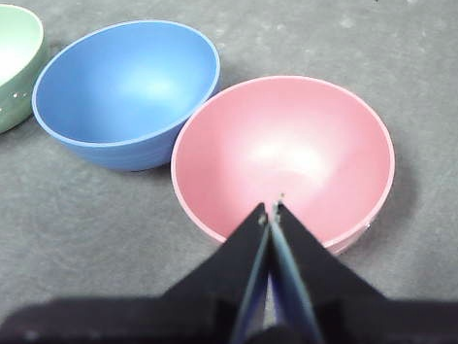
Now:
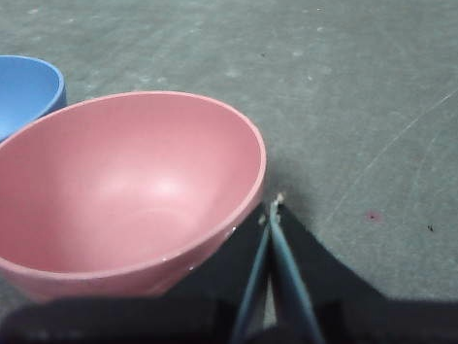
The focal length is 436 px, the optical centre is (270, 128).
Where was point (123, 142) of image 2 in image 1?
[267, 114]
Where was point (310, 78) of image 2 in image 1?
[423, 33]
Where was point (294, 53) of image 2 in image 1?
[409, 0]
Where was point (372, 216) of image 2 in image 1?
out of view
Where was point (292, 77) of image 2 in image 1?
[406, 31]
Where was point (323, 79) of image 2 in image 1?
[437, 36]
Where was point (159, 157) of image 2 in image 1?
[294, 128]
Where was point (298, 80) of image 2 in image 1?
[411, 35]
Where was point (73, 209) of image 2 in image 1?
[230, 166]
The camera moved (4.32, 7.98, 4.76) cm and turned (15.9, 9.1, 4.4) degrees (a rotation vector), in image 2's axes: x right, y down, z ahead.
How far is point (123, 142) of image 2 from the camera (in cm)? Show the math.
In image 1: (267, 114)
Lens distortion: small
Corrected for the turn = (267, 114) rotated by (-15.9, -9.1, -4.4) degrees = (199, 241)
Parallax in y = 241 - 142 = 99 px
Pixels from centre = 241 - 128 = 113 px
Depth = (focal length · move down - pixels from centre · move ahead) / parallax = (436 · 7.98 - 113 · 4.76) / 99 = (3479.28 - 537.88) / 99 = 2941.4 / 99 = 29.7 cm
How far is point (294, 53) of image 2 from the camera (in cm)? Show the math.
In image 1: (409, 0)
Lens distortion: small
Corrected for the turn = (409, 0) rotated by (-15.9, -9.1, -4.4) degrees = (326, 120)
Parallax in y = 120 - 53 = 67 px
Pixels from centre = 120 - 128 = -8 px
Depth = (focal length · move down - pixels from centre · move ahead) / parallax = (436 · 7.98 - (-8) · 4.76) / 67 = (3479.28 - (-38.08)) / 67 = 3517.36 / 67 = 52.5 cm
